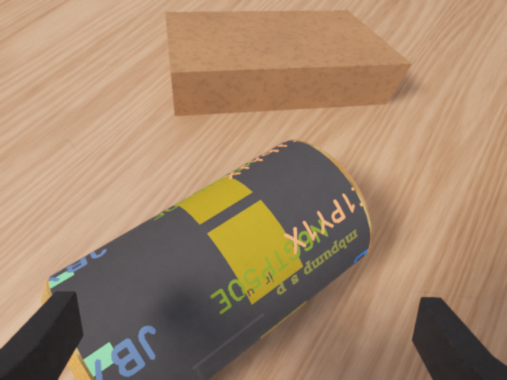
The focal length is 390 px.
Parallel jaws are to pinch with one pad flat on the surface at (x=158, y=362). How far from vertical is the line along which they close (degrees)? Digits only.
37

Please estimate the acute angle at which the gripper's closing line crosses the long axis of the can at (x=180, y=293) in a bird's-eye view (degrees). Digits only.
38

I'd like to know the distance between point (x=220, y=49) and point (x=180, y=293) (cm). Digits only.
16.4

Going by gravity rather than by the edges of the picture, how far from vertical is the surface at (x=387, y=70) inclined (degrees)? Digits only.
0

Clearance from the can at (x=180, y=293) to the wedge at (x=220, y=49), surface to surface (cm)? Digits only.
5.4

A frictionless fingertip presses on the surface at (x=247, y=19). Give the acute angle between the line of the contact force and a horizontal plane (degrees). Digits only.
69

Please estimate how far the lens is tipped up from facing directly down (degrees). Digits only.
29

